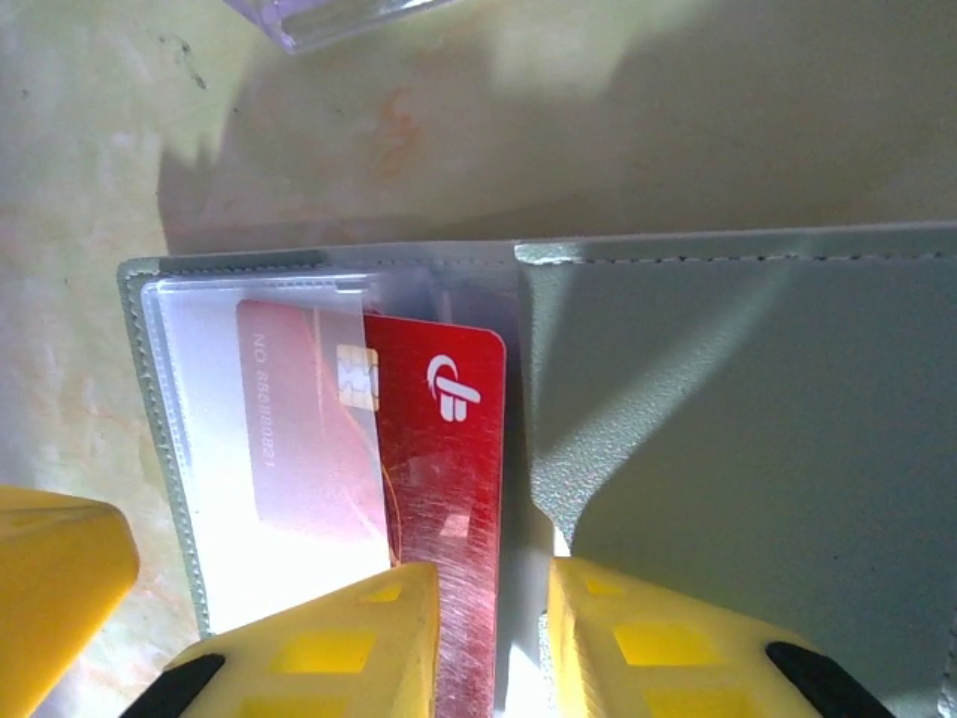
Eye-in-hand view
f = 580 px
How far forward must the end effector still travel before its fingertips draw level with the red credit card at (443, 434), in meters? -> 0.01 m.
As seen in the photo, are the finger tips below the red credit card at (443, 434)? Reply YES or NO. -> YES.
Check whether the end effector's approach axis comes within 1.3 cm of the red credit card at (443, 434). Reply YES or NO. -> NO.
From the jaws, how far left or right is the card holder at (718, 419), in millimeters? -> Right: 29 mm.
